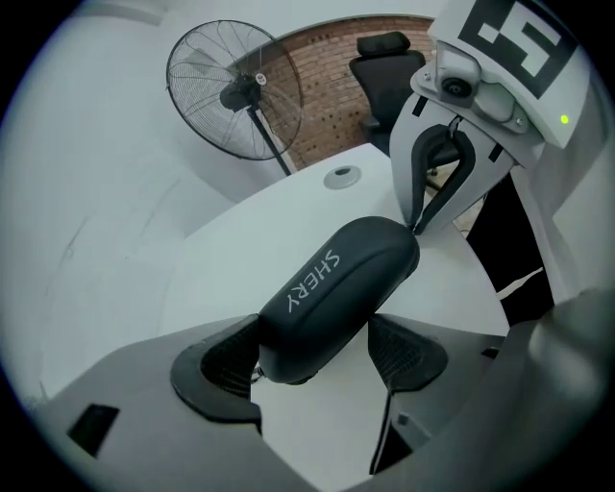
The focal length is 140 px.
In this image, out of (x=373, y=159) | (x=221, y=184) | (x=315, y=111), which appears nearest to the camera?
(x=373, y=159)

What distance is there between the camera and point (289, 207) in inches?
9.63

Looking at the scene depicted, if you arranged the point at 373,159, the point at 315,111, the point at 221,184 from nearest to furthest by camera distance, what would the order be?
the point at 373,159 → the point at 221,184 → the point at 315,111

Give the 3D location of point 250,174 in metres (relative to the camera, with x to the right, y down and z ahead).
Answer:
(-0.420, -0.485, 0.903)

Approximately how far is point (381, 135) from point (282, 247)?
1.107 metres

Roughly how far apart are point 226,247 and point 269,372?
0.782 feet

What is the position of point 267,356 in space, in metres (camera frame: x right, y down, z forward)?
(-0.033, 0.084, 0.091)

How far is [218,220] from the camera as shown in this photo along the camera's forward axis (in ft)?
1.137

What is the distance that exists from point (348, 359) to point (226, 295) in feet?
0.622

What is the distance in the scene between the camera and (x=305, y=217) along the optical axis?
0.216m

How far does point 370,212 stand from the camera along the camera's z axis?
17.3 cm

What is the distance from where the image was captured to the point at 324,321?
3.55 inches

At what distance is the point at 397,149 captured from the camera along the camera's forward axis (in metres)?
0.093

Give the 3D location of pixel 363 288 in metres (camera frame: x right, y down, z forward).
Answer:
(0.036, 0.030, 0.094)

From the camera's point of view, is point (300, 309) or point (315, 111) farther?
point (315, 111)

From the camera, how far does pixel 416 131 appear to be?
76 millimetres

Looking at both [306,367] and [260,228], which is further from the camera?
[260,228]

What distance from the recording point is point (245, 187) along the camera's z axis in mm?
821

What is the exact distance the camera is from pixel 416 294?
10.9 cm

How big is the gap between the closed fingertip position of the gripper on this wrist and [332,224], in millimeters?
114

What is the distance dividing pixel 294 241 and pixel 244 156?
0.590m

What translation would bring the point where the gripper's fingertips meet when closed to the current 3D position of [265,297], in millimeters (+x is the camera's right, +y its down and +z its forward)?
(-65, 13, 62)

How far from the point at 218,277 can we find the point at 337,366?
0.749 feet

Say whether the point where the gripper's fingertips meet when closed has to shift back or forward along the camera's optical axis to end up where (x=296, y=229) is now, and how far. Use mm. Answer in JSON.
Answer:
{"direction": "forward", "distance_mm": 101}

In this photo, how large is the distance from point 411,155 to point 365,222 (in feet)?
0.215

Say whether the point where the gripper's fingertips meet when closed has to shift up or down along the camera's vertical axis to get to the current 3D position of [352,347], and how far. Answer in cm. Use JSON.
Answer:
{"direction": "down", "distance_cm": 3.9}

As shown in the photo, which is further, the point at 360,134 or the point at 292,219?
the point at 360,134
